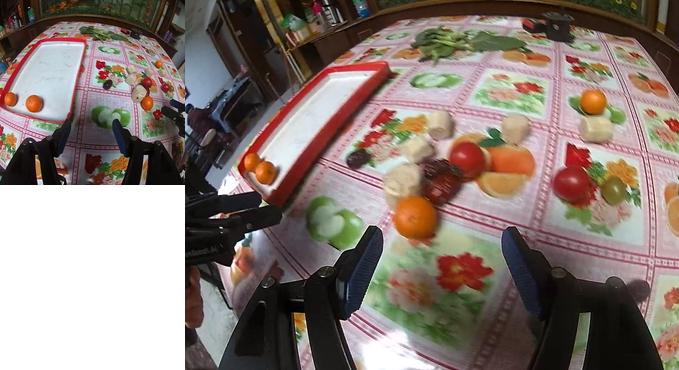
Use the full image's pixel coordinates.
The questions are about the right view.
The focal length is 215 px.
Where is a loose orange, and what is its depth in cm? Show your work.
Location: (415, 217)
Opposite edges: (395, 210), (438, 227)
Size in pixels = sqrt((438 - 395)^2 + (227 - 210)^2) = 46 px
Actual size ≈ 3.6 cm
Distance from the camera = focal length * actual size / size in pixels = 215 * 3.6 / 46 = 16.8 cm
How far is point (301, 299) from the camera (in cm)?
6.1
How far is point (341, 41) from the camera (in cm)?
123.6
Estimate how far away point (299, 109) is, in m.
0.37
